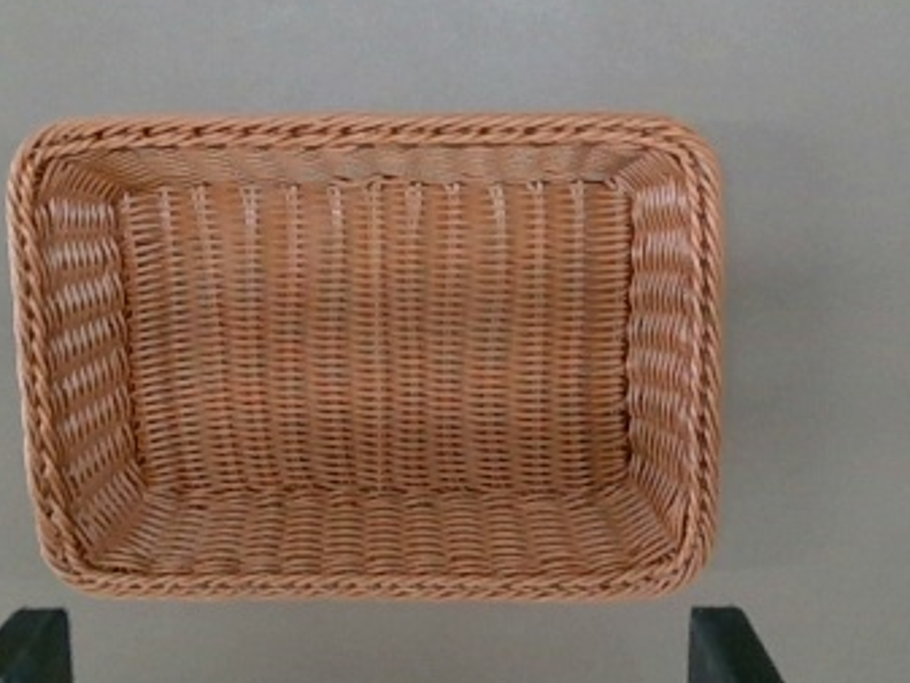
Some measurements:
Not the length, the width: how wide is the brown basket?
Maybe 23.7 cm.
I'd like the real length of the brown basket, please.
close to 33.4 cm
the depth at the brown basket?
It's roughly 56.5 cm from the lens.
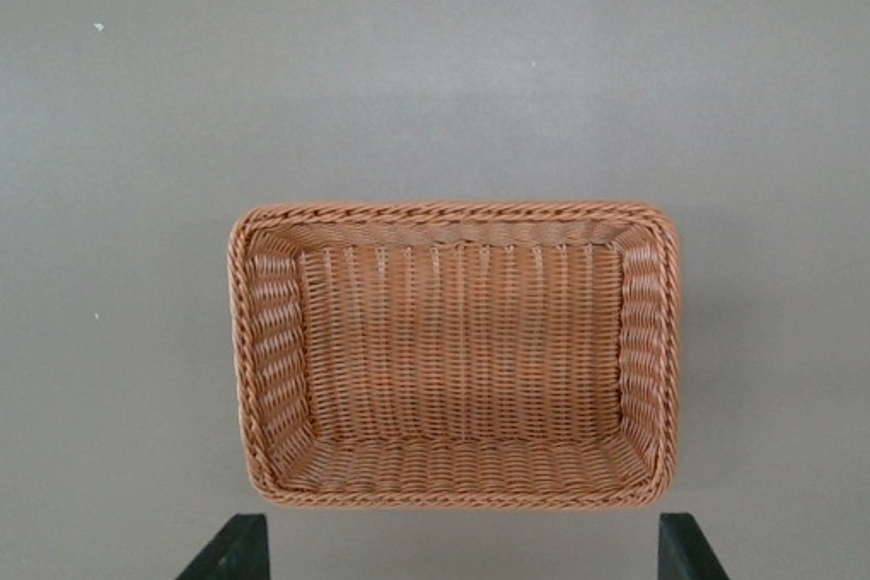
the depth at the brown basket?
It's roughly 56.6 cm from the lens.
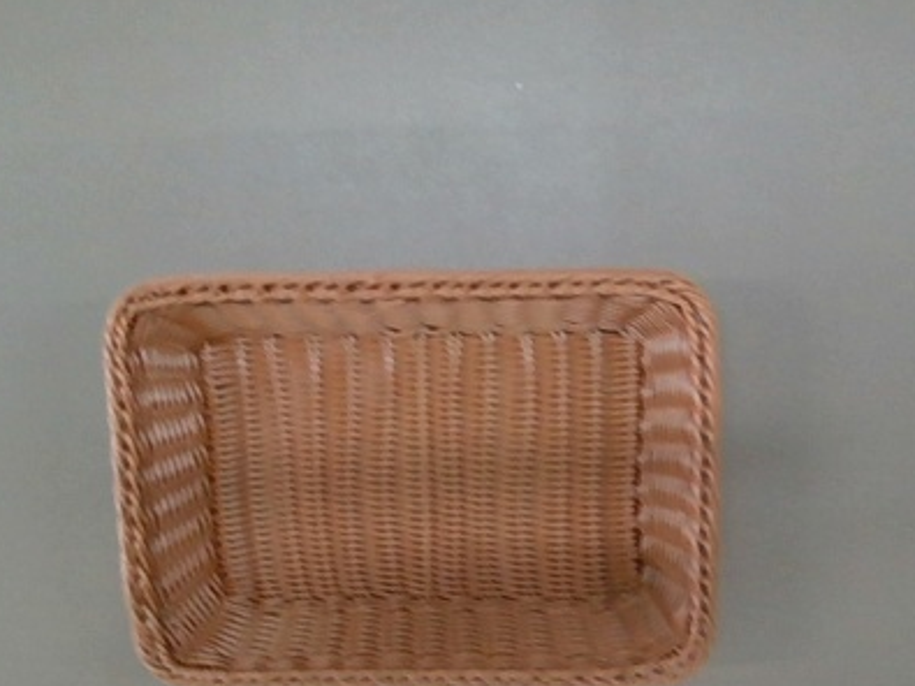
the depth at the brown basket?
It's roughly 56.5 cm from the lens.
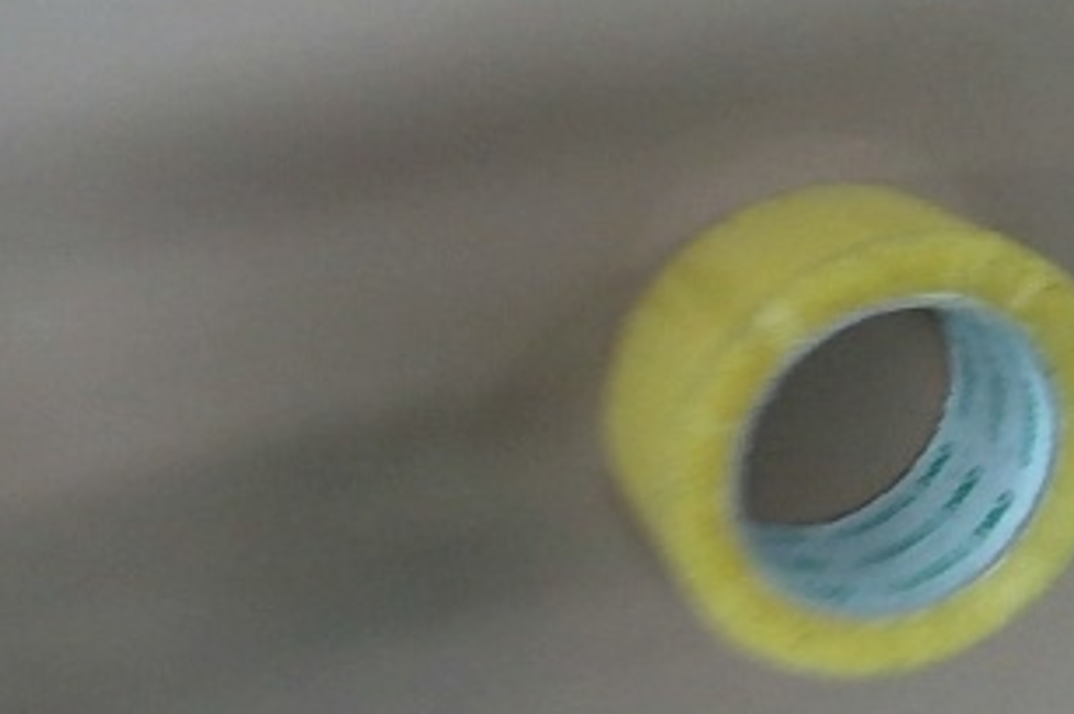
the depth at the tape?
It's roughly 33.8 cm from the lens.
